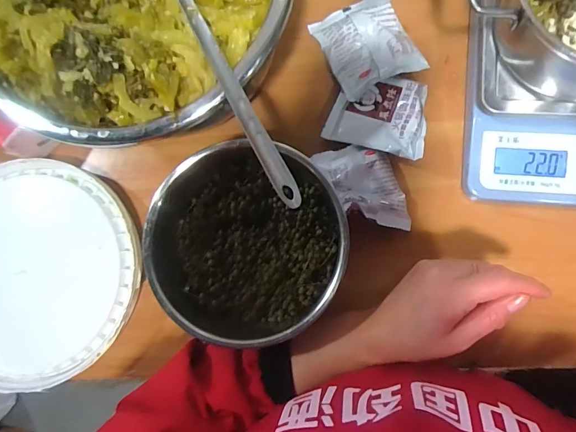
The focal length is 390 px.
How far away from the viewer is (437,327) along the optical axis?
265 mm

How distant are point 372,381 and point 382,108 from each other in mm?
235

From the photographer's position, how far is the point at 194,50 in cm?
29.3

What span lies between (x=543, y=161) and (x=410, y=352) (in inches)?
8.10

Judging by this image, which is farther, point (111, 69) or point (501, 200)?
point (501, 200)

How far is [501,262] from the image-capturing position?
34.4cm

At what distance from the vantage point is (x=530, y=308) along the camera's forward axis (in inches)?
13.26

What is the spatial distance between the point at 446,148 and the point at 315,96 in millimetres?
139

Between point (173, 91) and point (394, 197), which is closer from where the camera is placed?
point (173, 91)

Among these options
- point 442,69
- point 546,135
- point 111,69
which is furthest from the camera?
point 442,69

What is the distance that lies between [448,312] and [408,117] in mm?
179

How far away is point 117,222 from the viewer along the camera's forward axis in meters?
0.392

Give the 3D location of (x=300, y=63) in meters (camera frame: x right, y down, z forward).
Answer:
(0.013, -0.154, 0.396)

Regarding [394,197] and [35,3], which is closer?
[35,3]

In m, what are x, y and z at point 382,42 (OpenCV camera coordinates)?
(0.088, -0.160, 0.355)

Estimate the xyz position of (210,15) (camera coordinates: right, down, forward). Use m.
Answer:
(-0.057, -0.148, 0.296)

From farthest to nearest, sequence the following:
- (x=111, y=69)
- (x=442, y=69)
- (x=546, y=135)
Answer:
(x=442, y=69) → (x=546, y=135) → (x=111, y=69)

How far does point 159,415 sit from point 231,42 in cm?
27.5

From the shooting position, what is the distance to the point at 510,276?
0.827 feet

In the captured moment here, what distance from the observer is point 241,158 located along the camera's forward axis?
0.329 meters

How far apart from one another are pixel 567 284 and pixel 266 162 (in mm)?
291

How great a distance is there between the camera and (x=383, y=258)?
0.362 m

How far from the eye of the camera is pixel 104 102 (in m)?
0.301
